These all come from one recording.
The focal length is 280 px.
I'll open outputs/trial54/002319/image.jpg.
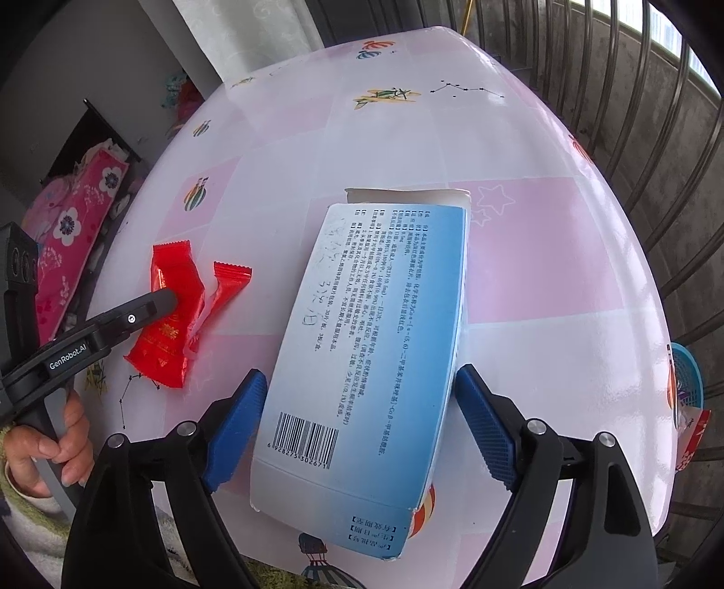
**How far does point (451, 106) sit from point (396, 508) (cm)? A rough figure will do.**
28

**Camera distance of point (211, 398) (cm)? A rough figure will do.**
14

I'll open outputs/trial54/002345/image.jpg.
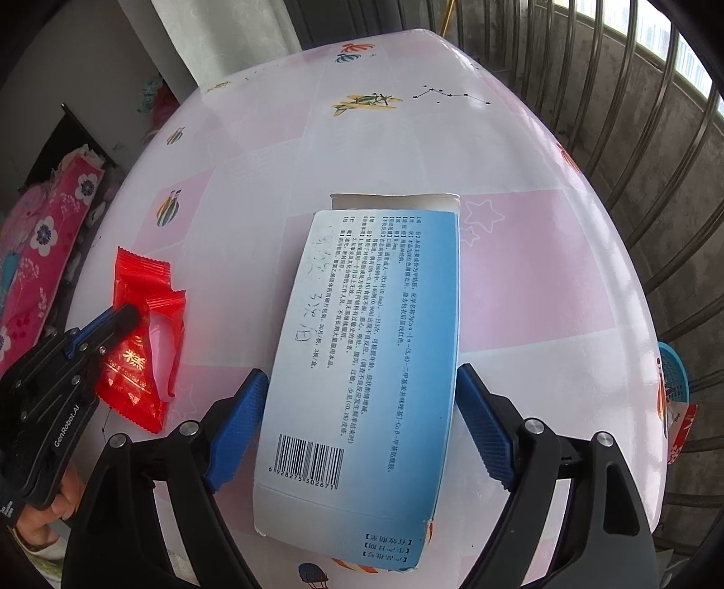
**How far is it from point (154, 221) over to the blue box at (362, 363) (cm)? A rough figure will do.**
26

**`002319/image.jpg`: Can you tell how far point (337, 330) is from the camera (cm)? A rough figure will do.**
11

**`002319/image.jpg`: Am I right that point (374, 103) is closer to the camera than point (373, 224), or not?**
no

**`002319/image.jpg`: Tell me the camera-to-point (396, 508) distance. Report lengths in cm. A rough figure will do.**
7

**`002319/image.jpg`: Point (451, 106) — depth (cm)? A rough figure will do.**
20

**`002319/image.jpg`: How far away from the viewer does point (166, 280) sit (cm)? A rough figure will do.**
16

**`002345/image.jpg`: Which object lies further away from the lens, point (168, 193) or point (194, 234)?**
point (168, 193)

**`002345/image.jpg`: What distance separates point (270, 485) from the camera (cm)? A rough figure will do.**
8

